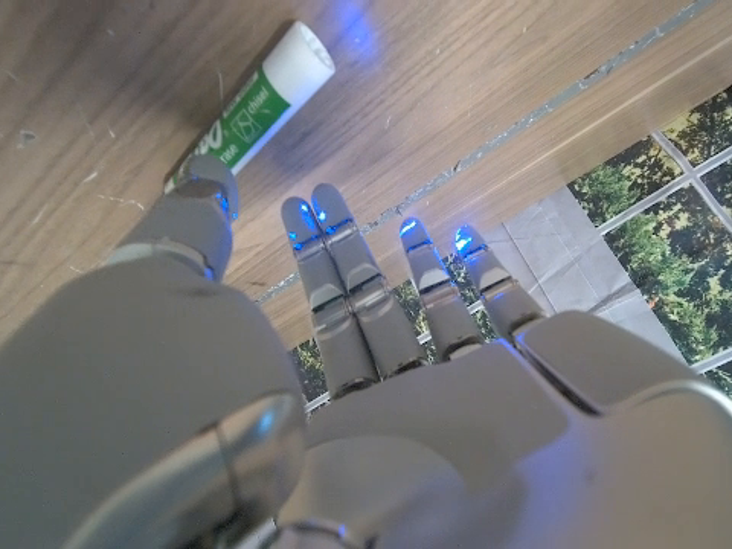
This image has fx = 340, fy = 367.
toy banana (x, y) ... toy banana not visible
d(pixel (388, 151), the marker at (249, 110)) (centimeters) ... 10.4
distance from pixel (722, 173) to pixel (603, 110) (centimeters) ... 25.5
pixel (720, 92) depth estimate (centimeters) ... 40.3
